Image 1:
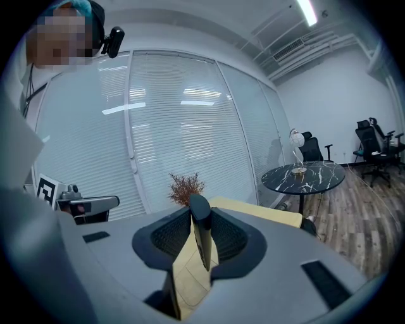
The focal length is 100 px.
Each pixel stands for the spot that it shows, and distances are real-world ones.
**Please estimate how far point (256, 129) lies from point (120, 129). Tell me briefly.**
Roughly 1460 millimetres.

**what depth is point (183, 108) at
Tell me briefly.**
754 millimetres.

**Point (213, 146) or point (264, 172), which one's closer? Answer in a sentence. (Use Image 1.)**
That's point (213, 146).

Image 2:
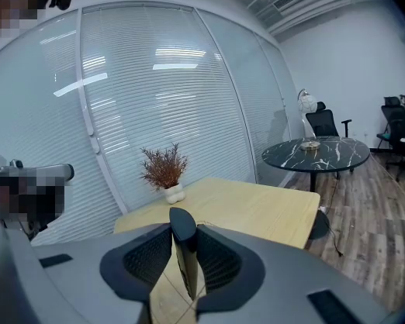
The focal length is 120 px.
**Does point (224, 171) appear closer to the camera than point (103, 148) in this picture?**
no

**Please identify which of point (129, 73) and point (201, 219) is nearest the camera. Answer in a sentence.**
Point (201, 219) sits closer.

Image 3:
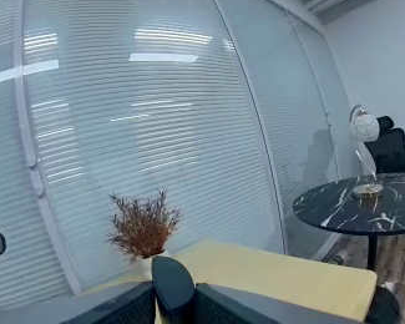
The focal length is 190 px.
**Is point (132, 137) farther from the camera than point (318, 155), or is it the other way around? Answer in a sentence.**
Point (318, 155) lies farther out.

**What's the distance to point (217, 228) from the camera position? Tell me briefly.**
Roughly 826 millimetres from the viewpoint.

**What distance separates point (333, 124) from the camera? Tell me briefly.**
Looks like 1759 millimetres.

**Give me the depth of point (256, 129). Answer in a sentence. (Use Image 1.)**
It's roughly 1139 millimetres from the lens.

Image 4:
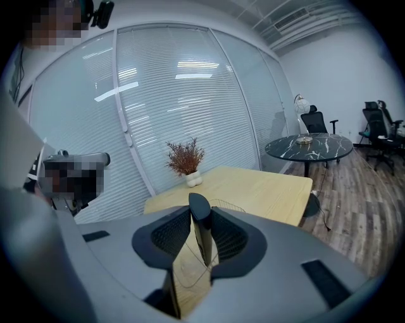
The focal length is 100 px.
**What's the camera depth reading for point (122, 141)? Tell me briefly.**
507 millimetres.

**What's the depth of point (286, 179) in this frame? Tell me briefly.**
Roughly 309 millimetres.

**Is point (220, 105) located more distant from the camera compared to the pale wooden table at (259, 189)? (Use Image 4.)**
yes

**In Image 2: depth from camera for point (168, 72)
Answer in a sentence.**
The camera is 646 millimetres from point (168, 72).

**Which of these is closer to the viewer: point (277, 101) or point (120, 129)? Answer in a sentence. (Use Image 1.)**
Pretty sure it's point (120, 129).

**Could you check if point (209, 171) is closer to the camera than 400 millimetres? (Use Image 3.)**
no

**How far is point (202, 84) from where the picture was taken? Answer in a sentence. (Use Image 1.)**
I'd say 869 millimetres.

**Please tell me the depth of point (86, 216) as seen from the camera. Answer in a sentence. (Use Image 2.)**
The depth is 415 millimetres.

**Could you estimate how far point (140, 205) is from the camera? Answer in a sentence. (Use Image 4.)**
Point (140, 205) sits about 581 millimetres away.

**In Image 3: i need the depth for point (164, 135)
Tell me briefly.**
762 millimetres.

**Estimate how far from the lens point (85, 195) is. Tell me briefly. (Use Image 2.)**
Looks like 420 millimetres.

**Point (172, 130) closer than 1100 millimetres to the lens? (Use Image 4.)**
yes

